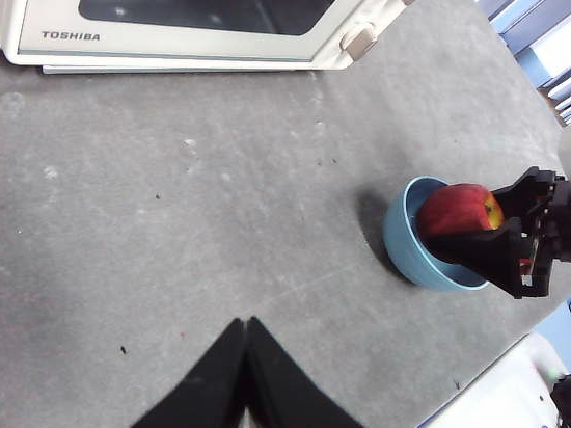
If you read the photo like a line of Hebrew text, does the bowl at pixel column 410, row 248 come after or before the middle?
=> Before
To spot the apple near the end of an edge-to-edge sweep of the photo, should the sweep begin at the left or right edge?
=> Left
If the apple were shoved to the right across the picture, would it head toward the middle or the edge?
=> The edge
